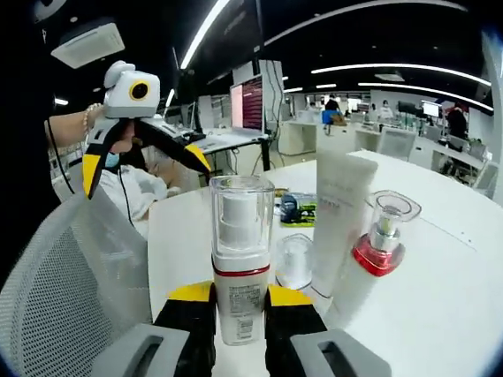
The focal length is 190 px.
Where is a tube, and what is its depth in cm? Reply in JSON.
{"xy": [339, 213], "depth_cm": 14.0}
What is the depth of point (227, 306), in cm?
8.7
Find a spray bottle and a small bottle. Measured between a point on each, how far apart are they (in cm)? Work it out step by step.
Spray bottle: at (240, 261), depth ≈ 7.9 cm
Small bottle: at (293, 261), depth ≈ 13.3 cm
Gap across the image ≈ 4.4 cm
Depth gap = 13.3 - 7.9 = 5.4 cm
Straight-line distance = √(gap across the image² + depth gap²) = √(4.4² + 5.4²) = 7.0 cm
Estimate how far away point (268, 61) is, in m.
3.899
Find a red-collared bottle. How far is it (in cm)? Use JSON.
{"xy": [374, 252], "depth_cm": 10.2}
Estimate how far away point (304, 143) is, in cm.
377.7
